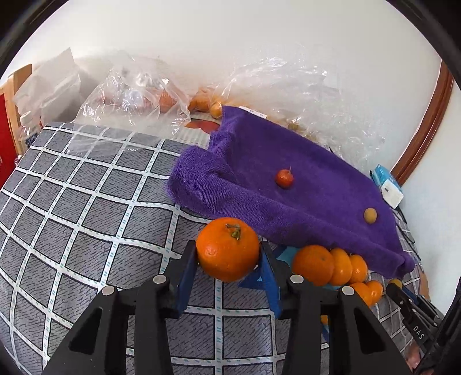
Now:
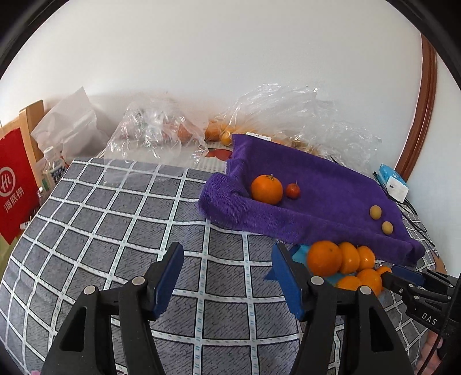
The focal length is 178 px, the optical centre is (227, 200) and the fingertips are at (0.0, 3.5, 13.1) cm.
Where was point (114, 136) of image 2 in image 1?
[89, 99]
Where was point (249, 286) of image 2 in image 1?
[219, 294]
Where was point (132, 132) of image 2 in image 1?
[109, 95]
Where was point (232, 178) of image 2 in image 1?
[214, 155]
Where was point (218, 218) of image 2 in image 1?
[190, 203]
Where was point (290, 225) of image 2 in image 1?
[277, 220]
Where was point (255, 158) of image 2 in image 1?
[245, 135]
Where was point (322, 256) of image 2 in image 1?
[312, 263]
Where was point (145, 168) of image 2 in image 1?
[116, 135]
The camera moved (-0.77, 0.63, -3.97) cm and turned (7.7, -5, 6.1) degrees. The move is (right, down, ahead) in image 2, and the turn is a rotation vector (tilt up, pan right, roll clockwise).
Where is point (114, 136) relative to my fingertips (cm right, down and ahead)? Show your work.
Match in image 1: (89, 99)
Lens distortion: too large to triangulate
Estimated depth ≈ 23.9 cm
Right of the camera ≈ -19.1 cm
Down from the camera ≈ -10.7 cm
Offset = (right, down, depth) − fingertips = (-19.1, -10.7, 23.9) − (0.0, 3.5, 13.1) = (-19.1, -14.2, 10.8) cm
Between the fingers? no
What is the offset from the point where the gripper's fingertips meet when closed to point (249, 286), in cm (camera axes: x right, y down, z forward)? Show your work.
Match in image 1: (219, 294)
Lens distortion: significant, but it mostly cancels in the depth
Without the rotation = (219, 294) rotated by (-7.7, 5, -6.1) degrees = (247, 327)
Disparity in y = 327 − 286 = 41 px
Pixels from centre = 327 − 200 = 127 px
Depth = (focal length × move down − pixels from centre × move ahead) / disparity = (178 × 0.63 − 127 × (-3.97)) / 41 = (112.14 − (-504.19)) / 41 = 616.33 / 41 = 15.0 cm
Right of the camera ≈ 2.0 cm
Down from the camera ≈ 8.0 cm
Offset = (right, down, depth) − fingertips = (2.0, 8.0, 15.0) − (0.0, 3.5, 13.1) = (2.0, 4.5, 1.9) cm
Between the fingers? no
